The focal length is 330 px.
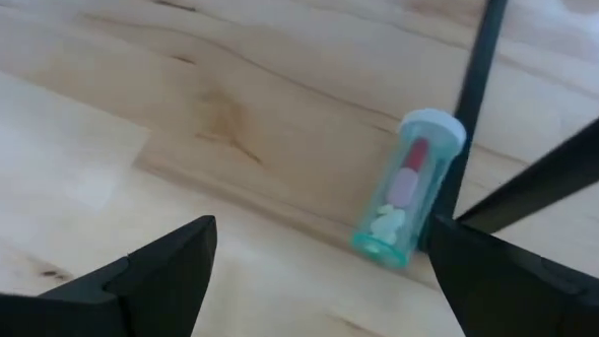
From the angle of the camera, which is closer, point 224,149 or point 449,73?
point 224,149

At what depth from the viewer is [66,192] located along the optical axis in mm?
142

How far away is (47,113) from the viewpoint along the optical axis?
0.159 m

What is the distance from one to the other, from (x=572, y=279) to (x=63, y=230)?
0.553 feet

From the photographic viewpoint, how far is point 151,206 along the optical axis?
5.55 inches

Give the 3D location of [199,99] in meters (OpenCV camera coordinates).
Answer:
(-0.051, -0.035, 0.166)

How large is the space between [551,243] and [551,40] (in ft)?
0.409

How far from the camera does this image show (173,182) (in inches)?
5.76

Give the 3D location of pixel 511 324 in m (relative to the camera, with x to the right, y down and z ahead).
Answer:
(0.046, 0.034, 0.071)

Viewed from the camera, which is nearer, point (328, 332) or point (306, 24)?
point (328, 332)

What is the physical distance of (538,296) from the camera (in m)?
0.064

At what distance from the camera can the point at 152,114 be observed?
0.530ft

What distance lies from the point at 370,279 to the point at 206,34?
0.511 feet

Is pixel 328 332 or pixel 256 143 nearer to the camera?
pixel 328 332

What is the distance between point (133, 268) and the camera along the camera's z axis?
0.067 m

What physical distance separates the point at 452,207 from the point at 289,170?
7.4cm

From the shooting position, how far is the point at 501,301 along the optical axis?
74 millimetres

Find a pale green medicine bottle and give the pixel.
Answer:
(408, 187)
